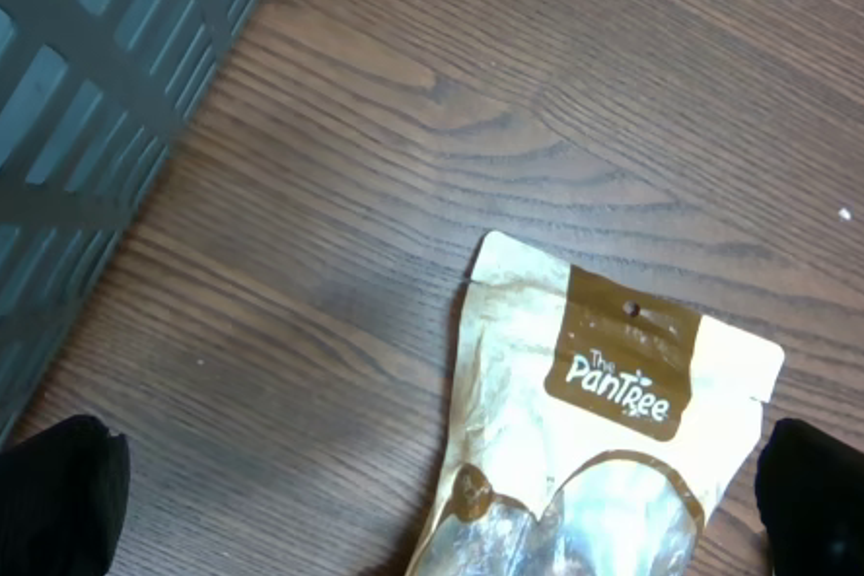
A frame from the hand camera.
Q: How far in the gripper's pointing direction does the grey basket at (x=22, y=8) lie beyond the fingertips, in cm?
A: Approx. 4.8 centimeters.
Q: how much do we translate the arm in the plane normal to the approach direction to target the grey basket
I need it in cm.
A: Left by 7.1 centimeters, up by 5.9 centimeters.
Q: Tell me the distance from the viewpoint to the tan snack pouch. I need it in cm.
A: Approx. 27.7 centimeters.
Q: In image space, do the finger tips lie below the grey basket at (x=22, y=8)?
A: Yes.
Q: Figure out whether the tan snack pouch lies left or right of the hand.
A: Right.
